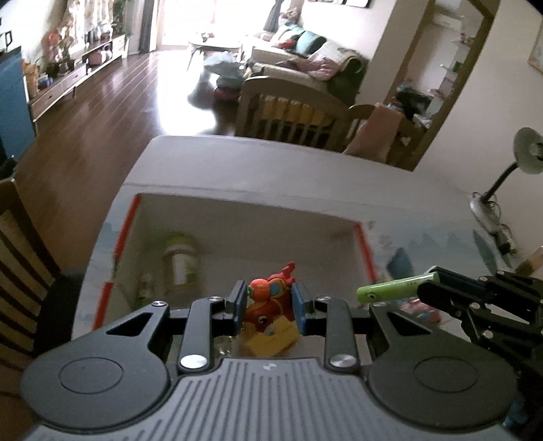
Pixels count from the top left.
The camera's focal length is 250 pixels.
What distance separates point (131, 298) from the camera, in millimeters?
Approximately 255 mm.

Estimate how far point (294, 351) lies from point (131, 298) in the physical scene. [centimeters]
Just about 20.9 cm.

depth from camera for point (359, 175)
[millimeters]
I'd say 604 mm.

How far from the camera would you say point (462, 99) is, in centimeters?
Its depth is about 92.0 cm.

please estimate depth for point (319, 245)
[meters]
That's 0.350 m.

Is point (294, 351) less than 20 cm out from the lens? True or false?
False

